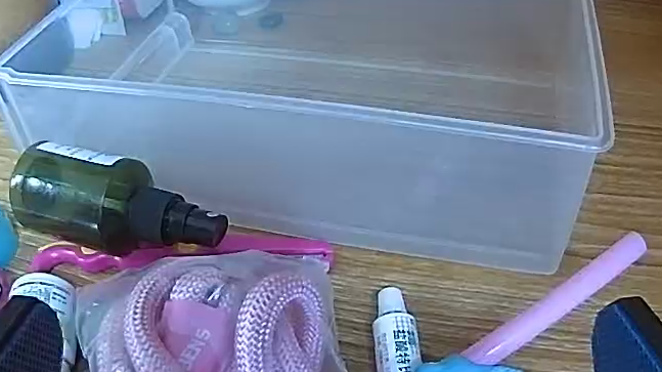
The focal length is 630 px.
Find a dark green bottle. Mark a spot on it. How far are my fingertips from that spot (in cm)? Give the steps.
Where the fingertips would meet: at (329, 301), depth ≈ 12.9 cm
Dark green bottle: at (106, 204), depth ≈ 23.5 cm
Forward = object depth − fingertip depth = 23.5 − 12.9 = 10.6 cm
Right of the fingertips ≈ -8.6 cm
Down from the fingertips ≈ -0.7 cm
Total distance = √(forward² + right² + down²) = √(10.6² + (-8.6)² + (-0.7)²) = 13.7 cm
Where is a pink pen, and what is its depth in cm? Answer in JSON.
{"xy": [516, 333], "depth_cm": 18.3}
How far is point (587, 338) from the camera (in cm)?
21.4
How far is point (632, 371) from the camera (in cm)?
8.8
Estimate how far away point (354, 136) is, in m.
0.220
